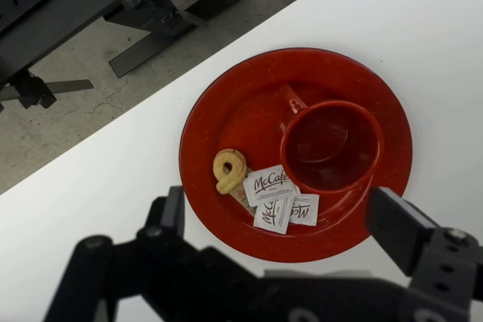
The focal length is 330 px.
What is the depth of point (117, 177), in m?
0.457
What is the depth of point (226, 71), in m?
0.379
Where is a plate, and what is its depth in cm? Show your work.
Pixel: (292, 248)
Edges: (223, 241), (365, 66)
Size in pixels = sqrt((365 - 223)^2 + (241 - 66)^2) = 225 px
Actual size ≈ 27.6 cm
Depth = focal length * actual size / size in pixels = 330 * 27.6 / 225 = 40.5 cm
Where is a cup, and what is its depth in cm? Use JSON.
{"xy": [332, 146], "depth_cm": 40.3}
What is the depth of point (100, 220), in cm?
48.4
